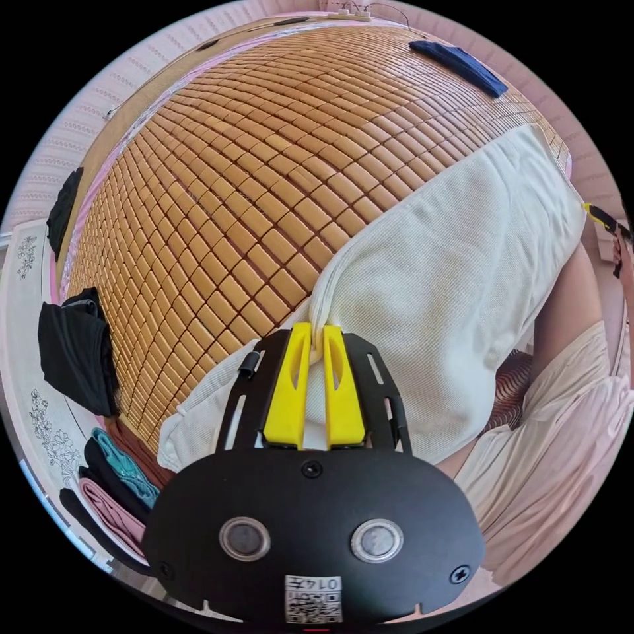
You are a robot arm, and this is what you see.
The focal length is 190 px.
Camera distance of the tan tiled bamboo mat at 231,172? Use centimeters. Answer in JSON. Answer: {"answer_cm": 20.0}
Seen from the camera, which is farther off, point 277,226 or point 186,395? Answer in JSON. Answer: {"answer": "point 186,395"}
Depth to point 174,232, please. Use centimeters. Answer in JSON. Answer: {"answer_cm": 21.8}
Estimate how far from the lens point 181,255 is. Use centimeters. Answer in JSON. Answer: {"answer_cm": 22.1}
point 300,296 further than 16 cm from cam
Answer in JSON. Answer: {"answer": true}
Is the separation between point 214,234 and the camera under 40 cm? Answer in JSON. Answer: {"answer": true}
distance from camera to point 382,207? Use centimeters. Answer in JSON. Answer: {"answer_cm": 19.2}
